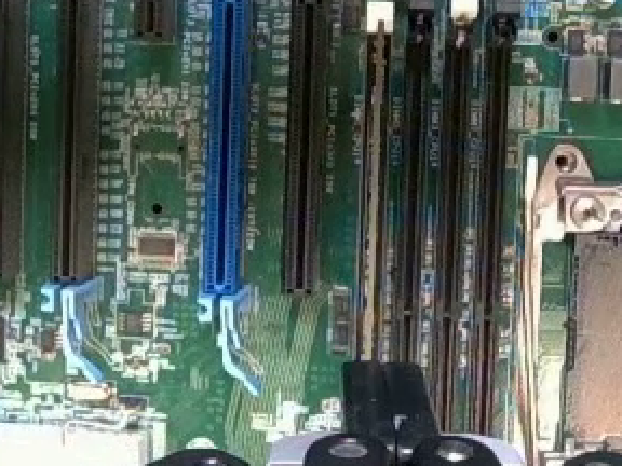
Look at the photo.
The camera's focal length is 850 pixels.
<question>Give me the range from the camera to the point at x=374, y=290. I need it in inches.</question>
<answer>8.9 in</answer>
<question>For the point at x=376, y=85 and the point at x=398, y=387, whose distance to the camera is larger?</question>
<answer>The point at x=376, y=85</answer>
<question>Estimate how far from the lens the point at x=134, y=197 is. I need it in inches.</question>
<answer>9.1 in</answer>
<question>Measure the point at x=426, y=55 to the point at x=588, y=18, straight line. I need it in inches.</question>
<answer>1.7 in</answer>
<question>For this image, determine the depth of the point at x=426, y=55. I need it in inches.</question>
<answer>8.4 in</answer>
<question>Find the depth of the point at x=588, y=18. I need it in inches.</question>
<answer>8.5 in</answer>
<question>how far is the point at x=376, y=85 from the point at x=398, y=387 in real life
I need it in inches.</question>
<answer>2.9 in</answer>
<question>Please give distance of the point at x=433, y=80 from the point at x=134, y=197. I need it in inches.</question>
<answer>3.4 in</answer>
